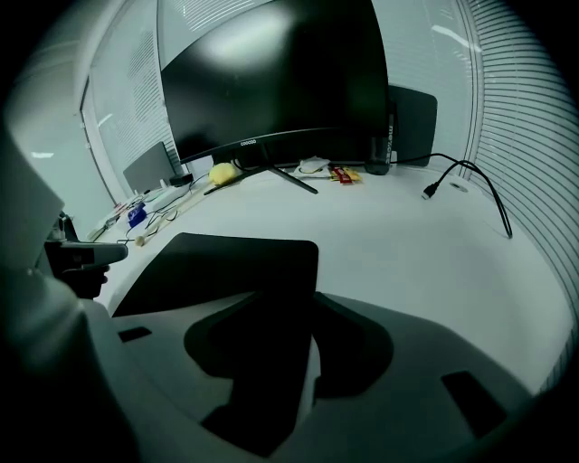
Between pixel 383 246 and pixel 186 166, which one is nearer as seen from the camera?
pixel 383 246

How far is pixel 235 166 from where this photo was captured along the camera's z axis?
15.10 inches

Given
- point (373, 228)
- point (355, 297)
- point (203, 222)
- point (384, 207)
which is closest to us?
point (355, 297)

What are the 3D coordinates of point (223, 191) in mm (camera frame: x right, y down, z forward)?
(-188, -106, 354)

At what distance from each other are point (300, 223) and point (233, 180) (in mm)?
295

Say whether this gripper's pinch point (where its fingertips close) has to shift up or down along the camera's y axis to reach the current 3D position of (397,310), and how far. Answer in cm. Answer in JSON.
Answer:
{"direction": "down", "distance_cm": 1.9}

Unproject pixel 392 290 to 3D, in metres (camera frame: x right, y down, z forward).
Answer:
(0.096, 0.059, 0.106)

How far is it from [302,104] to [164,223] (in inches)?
16.34

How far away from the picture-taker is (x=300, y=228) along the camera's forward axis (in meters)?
0.19

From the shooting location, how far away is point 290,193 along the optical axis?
283mm

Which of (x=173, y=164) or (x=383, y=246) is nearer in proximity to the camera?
(x=383, y=246)

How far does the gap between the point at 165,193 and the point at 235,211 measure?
1.273ft

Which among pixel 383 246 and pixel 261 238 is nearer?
pixel 383 246

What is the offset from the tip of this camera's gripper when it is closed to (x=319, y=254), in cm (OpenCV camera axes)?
(4.0, -2.4, 4.5)

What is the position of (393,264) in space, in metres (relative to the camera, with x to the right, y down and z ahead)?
(0.112, 0.039, 0.126)

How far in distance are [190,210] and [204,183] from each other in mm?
242

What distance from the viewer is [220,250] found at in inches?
6.68

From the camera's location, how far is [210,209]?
11.03 inches

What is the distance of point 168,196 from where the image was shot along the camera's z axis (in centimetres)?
36.8

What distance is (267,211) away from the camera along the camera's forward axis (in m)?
0.24

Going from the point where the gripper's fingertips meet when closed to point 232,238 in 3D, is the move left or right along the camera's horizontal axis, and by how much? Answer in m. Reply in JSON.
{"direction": "left", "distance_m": 0.076}

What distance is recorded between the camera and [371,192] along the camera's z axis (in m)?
0.25

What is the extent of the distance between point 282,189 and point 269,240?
0.545 ft

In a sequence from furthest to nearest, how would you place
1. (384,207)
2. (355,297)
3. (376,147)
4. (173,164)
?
(173,164) → (376,147) → (384,207) → (355,297)

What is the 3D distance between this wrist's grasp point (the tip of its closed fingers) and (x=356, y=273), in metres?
0.08

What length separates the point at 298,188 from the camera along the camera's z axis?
0.972ft

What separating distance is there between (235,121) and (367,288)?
0.40 m
